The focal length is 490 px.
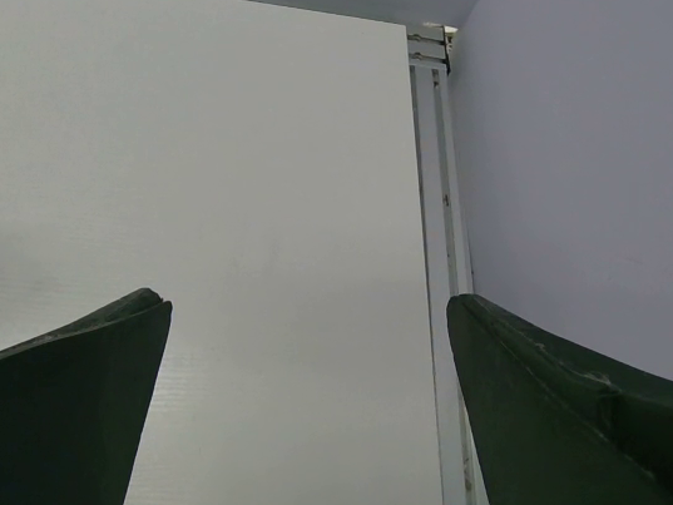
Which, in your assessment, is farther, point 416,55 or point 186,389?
point 416,55

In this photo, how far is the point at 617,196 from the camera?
0.348 metres

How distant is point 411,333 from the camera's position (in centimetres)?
44.0

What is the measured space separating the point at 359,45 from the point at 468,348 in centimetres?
49.4

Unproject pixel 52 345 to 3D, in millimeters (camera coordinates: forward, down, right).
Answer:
(92, 18, -55)

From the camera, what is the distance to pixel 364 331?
431 mm

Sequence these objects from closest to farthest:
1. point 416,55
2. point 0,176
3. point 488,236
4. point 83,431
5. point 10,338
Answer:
point 83,431 → point 10,338 → point 0,176 → point 488,236 → point 416,55

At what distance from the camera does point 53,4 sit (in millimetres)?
485

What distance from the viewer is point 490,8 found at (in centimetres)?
54.4

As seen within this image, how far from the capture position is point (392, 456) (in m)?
0.398

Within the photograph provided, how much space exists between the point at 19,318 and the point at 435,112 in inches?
18.22

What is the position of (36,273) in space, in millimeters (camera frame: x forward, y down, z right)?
(387, 17, -243)

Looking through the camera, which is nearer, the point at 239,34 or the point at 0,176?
the point at 0,176

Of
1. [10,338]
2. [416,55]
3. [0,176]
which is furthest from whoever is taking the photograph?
[416,55]

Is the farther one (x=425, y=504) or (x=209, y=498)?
(x=425, y=504)

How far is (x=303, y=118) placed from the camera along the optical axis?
500 millimetres

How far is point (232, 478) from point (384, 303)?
0.188 meters

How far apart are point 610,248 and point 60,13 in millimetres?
551

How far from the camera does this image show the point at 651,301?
31.4 centimetres

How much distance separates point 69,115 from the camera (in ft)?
1.455

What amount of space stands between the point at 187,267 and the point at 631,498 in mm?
387

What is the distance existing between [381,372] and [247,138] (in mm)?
254

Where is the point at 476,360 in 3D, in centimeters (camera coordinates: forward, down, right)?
(12.7, 2.7, 3.6)
